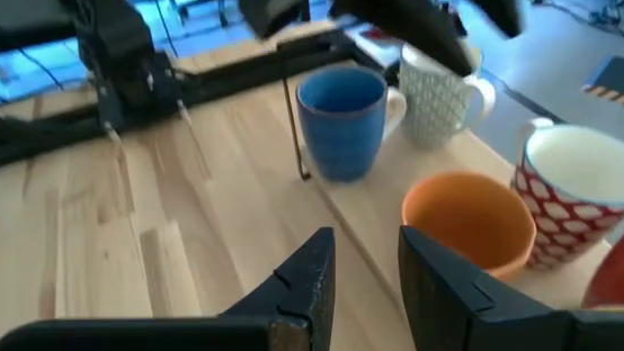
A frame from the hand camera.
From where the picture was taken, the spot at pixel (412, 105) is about 386 millimeters away.
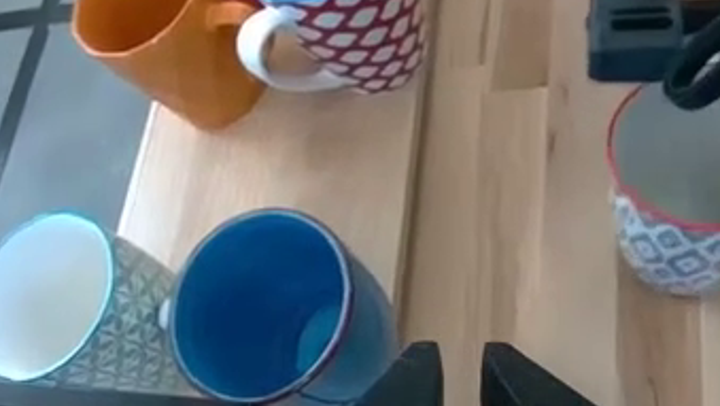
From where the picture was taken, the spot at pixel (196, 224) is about 452 millimeters away.
